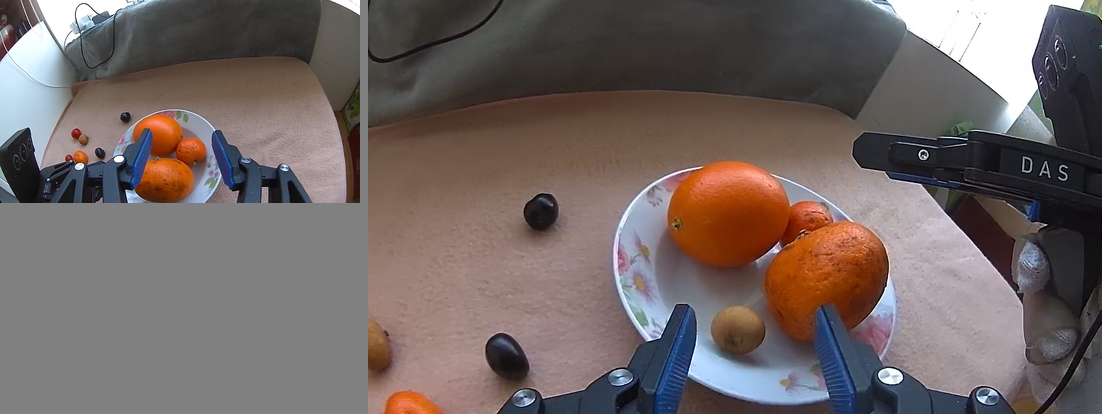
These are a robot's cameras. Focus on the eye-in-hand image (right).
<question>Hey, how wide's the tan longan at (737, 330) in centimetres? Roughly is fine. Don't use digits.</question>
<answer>three centimetres</answer>
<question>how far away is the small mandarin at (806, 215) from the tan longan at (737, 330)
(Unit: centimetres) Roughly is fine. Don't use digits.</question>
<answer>nine centimetres</answer>
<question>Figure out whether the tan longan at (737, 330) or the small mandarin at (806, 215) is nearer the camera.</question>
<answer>the tan longan</answer>
